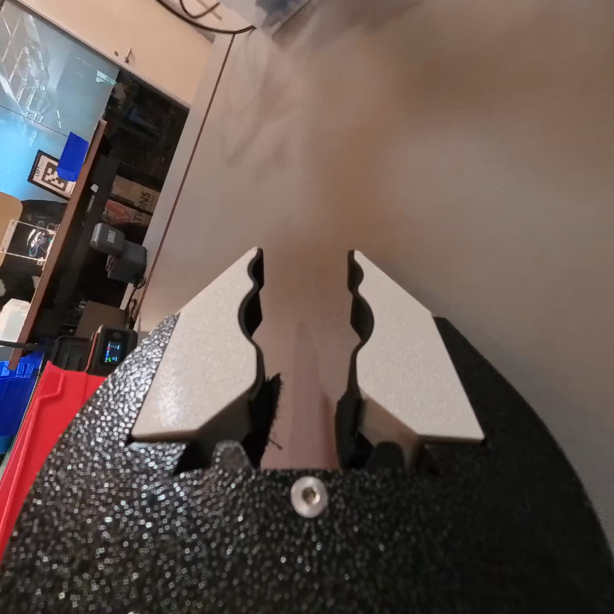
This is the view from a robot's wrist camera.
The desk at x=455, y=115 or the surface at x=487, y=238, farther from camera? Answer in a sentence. That would be the desk at x=455, y=115.
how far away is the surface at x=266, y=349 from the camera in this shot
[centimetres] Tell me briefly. About 20.6 centimeters.
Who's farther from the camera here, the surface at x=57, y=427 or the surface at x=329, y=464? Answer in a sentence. My answer is the surface at x=57, y=427.
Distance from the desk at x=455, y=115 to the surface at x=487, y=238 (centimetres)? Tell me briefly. Close to 6.7 centimeters.
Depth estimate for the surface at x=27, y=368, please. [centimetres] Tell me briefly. Roughly 153.3 centimeters.
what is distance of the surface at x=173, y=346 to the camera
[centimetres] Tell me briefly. Roughly 8.3 centimeters from the viewpoint.
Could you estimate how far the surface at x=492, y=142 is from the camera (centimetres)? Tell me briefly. Maybe 12.0 centimeters.
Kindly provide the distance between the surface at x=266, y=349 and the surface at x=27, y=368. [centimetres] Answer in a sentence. It comes to 190.7 centimeters.
